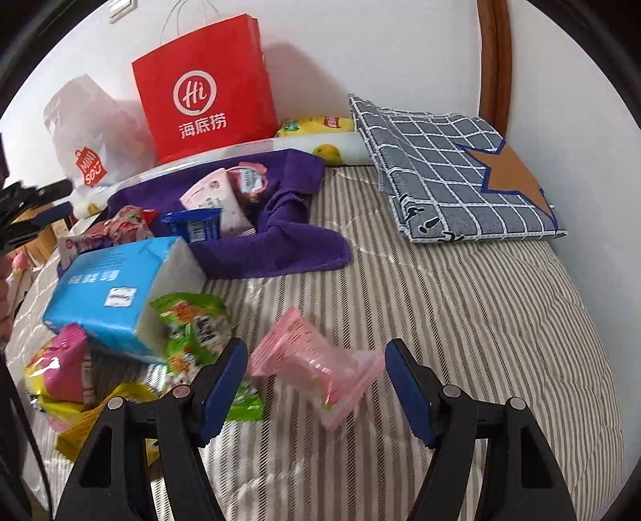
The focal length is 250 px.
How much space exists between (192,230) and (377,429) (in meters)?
0.193

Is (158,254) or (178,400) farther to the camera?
(158,254)

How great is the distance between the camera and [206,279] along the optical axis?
0.206 metres

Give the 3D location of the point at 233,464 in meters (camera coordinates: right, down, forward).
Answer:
(-0.047, 0.107, 0.106)

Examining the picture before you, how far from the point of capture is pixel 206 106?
0.304 m

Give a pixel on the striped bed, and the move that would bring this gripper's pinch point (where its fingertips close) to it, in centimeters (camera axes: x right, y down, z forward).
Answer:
[461,321], offset (10.7, -0.5, 3.0)

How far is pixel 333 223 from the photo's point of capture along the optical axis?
0.820ft

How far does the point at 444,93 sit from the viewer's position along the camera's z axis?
36.4cm

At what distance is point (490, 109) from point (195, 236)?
60.6 centimetres

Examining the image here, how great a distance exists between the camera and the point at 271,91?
0.370m

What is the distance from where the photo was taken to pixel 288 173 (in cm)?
26.9

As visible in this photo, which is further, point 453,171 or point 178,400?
point 453,171

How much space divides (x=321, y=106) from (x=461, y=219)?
0.387 meters

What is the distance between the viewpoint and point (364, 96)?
0.395 meters

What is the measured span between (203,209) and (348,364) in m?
0.154

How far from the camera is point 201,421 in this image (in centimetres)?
6.2

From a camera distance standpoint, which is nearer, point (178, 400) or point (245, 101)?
point (178, 400)

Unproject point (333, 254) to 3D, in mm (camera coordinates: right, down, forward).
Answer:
(14, -20, 203)
